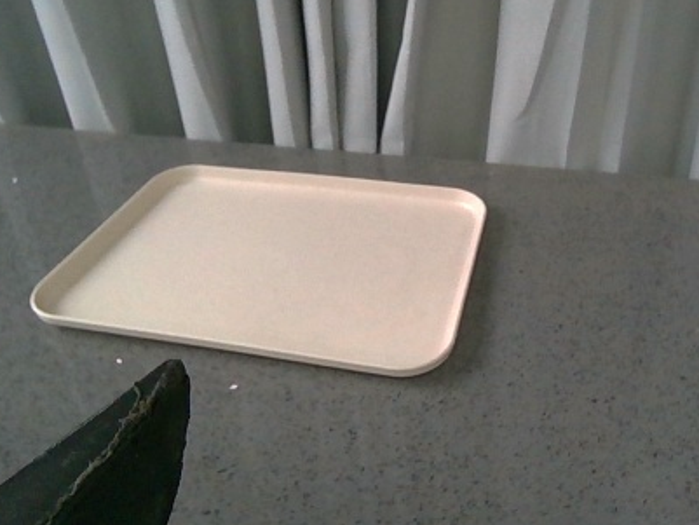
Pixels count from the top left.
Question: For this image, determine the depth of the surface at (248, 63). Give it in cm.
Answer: 70.7 cm

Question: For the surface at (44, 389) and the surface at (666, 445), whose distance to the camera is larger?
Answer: the surface at (44, 389)

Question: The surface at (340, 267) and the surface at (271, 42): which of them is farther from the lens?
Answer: the surface at (271, 42)

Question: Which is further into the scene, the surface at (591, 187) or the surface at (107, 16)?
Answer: the surface at (107, 16)

